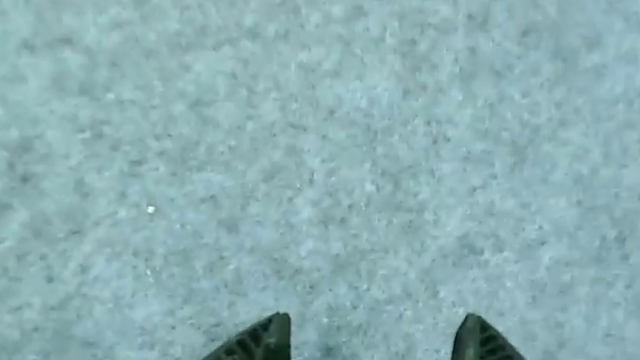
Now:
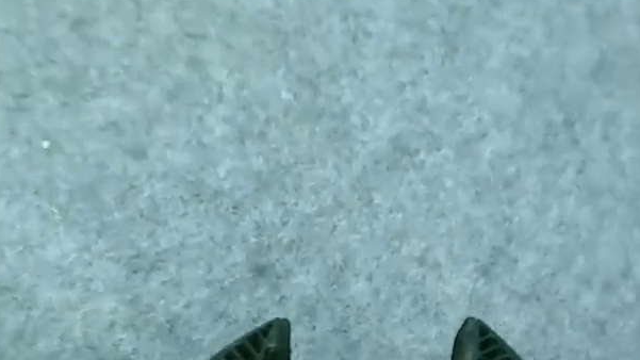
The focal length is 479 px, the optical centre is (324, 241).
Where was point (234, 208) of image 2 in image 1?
[311, 287]
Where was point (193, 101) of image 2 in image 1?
[285, 186]
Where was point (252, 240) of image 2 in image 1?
[324, 319]
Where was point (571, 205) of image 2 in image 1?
[620, 317]
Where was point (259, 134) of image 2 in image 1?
[340, 221]
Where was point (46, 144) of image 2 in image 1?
[150, 210]
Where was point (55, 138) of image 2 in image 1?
[159, 206]
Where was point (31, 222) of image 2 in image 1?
[124, 281]
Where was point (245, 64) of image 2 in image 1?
[334, 158]
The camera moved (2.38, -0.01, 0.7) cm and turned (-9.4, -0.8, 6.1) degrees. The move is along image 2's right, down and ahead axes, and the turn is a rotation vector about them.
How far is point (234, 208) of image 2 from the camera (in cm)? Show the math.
Same point in image 1: (311, 287)
Lens distortion: small
With the camera's turn undone = (311, 287) rotated by (9.4, 0.8, -6.1) degrees = (318, 209)
Shift in x = 318 − 234 = 84 px
Pixels from centre = 318 − 324 = -6 px
Depth = (focal length × move right − pixels from centre × move ahead) / shift = (479 × 2.38 − (-6) × 0.7) / 84 = (1140.02 − (-4.2)) / 84 = 1144.22 / 84 = 13.6 cm
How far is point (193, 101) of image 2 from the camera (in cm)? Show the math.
Same point in image 1: (285, 186)
Lens distortion: small
With the camera's turn undone = (285, 186) rotated by (9.4, 0.8, -6.1) degrees = (281, 109)
Shift in x = 281 − 193 = 88 px
Pixels from centre = 281 − 324 = -43 px
Depth = (focal length × move right − pixels from centre × move ahead) / shift = (479 × 2.38 − (-43) × 0.7) / 88 = (1140.02 − (-30.1)) / 88 = 1170.12 / 88 = 13.3 cm
